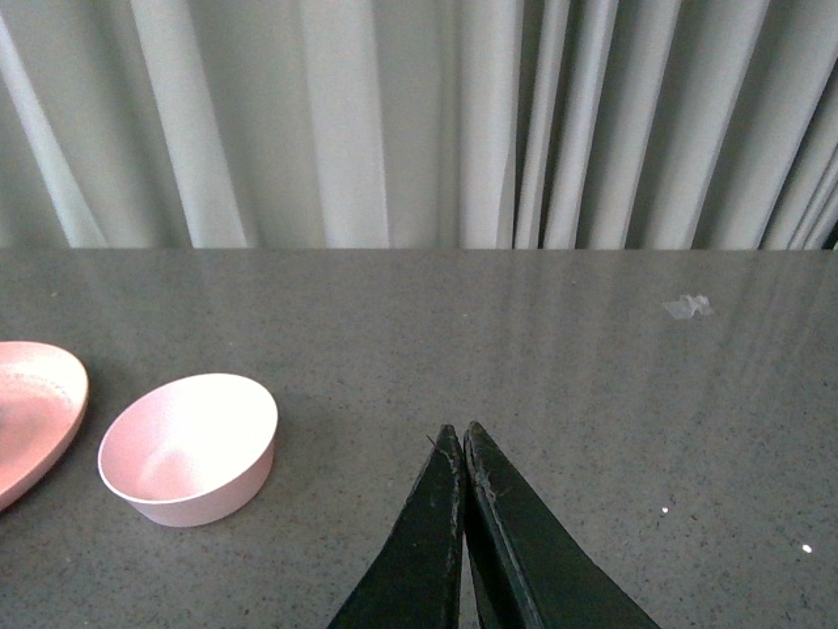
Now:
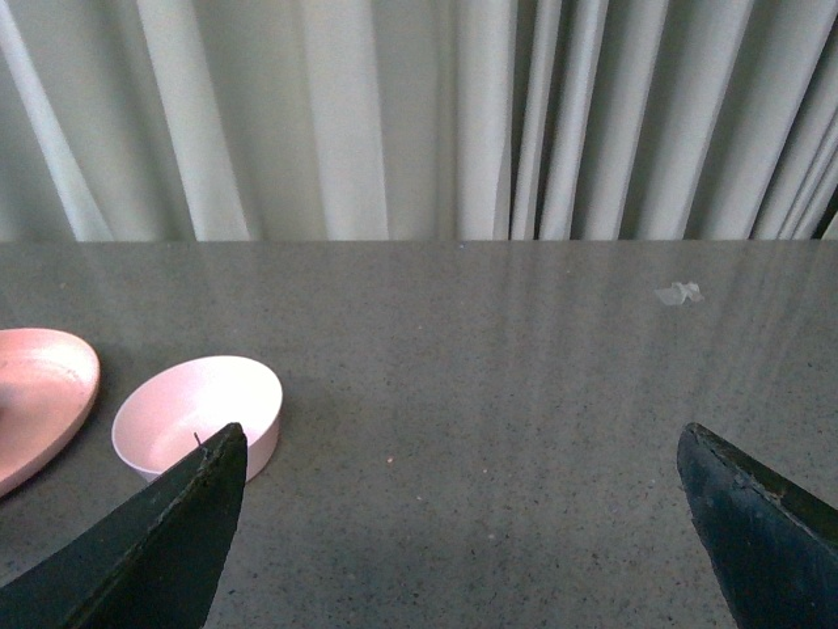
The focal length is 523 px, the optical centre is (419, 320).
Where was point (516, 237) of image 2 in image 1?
[520, 246]
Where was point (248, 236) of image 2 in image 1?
[245, 243]
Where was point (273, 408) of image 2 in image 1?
[268, 429]
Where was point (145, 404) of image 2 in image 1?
[135, 424]
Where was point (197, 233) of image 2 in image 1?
[193, 240]
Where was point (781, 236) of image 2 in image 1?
[791, 246]
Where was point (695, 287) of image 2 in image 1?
[705, 300]
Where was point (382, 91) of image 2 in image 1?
[384, 96]
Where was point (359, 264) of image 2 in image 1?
[359, 273]
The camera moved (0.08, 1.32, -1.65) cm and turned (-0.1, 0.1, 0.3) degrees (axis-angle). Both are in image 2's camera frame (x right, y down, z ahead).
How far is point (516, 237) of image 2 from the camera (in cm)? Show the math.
In image 1: (520, 246)
Lens distortion: small
With the camera's turn undone = (520, 246) rotated by (0.1, -0.1, -0.3) degrees = (519, 245)
Parallax in y = 245 − 237 = 8 px, too small to triangulate
Depth ≈ 71.3 cm
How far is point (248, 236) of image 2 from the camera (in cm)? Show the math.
In image 1: (245, 243)
Lens distortion: small
With the camera's turn undone = (245, 243) rotated by (0.1, -0.1, -0.3) degrees = (244, 243)
Parallax in y = 243 − 236 = 7 px, too small to triangulate
Depth ≈ 72.1 cm
